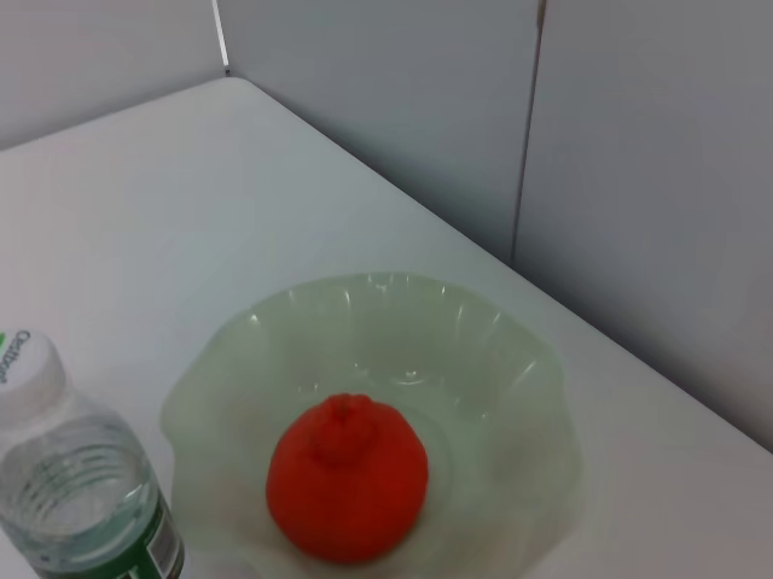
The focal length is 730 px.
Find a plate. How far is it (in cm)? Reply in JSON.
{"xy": [507, 362], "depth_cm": 43.3}
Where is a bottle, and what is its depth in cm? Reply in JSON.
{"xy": [73, 483], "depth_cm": 28.3}
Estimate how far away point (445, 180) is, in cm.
59.3
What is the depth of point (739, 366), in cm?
44.7
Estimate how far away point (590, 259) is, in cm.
50.8
